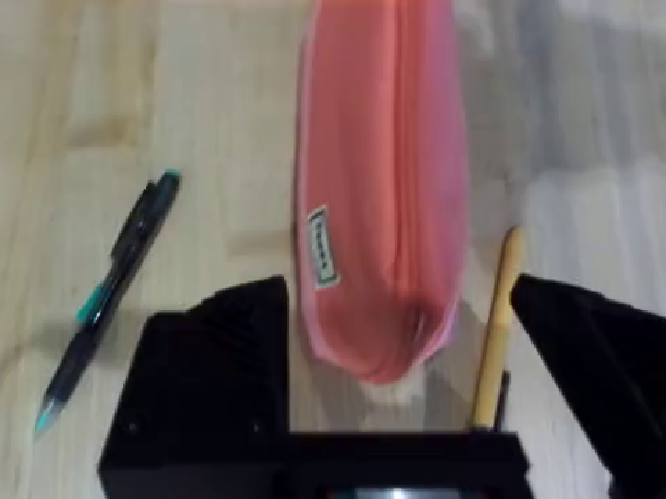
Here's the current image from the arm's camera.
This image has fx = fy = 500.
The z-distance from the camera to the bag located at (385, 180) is 204 millimeters.
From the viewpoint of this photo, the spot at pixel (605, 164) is 332 millimeters away.
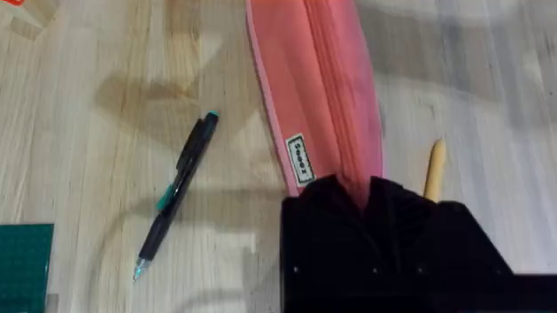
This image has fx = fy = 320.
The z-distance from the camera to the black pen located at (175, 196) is 260 millimeters.
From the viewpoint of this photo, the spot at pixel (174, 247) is 255 millimeters away.
